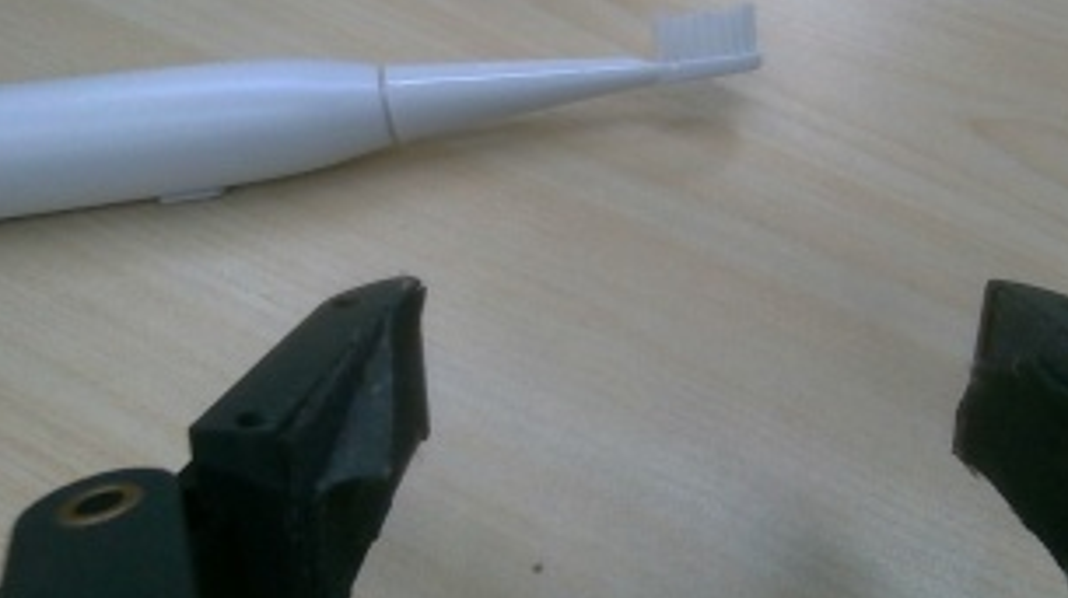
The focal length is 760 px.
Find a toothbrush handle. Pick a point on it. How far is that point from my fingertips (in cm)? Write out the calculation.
Where the fingertips would meet: at (685, 313), depth ≈ 11.2 cm
Toothbrush handle: at (29, 148), depth ≈ 14.8 cm
Ahead = object depth - fingertip depth = 14.8 - 11.2 = 3.6 cm
Right of the fingertips ≈ -12.5 cm
Down from the fingertips ≈ -3.0 cm
Total distance = √(ahead² + right² + down²) = √(3.6² + (-12.5)² + (-3.0)²) = 13.3 cm
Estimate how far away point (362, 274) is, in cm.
15.2
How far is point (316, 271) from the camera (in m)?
0.15
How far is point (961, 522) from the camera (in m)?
0.13
